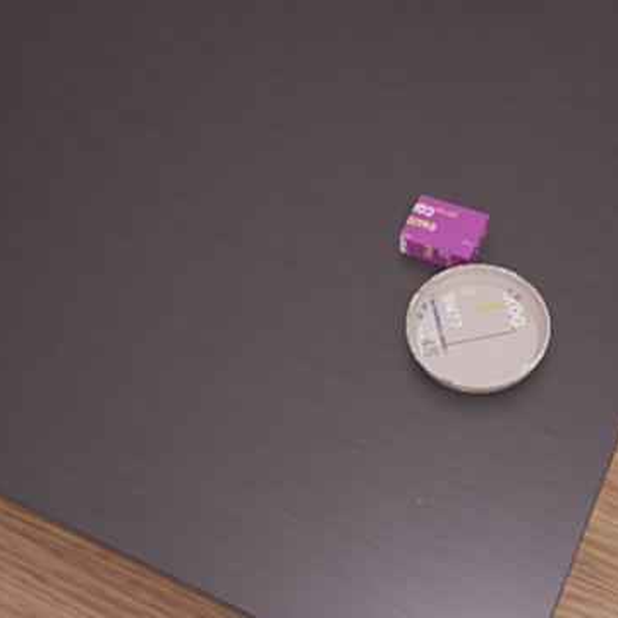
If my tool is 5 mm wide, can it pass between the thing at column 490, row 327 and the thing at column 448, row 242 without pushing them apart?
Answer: yes
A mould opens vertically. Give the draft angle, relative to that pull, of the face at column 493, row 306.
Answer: about 90°
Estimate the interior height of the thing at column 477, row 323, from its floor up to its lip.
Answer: about 25 mm
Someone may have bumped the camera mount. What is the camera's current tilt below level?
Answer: about 57°
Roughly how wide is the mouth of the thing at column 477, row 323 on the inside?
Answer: about 129 mm
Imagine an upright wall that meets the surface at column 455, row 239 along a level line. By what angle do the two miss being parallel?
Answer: about 90°
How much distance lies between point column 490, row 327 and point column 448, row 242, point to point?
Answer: about 94 mm
